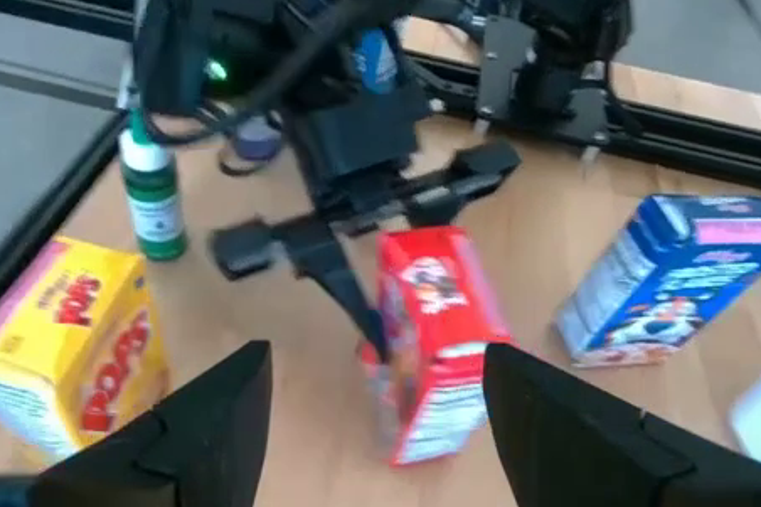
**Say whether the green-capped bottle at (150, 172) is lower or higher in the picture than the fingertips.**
Higher.

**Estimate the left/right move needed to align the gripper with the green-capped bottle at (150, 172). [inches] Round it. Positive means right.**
-5

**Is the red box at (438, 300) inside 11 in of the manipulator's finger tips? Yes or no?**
Yes.

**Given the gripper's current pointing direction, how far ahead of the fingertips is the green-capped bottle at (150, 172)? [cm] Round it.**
23

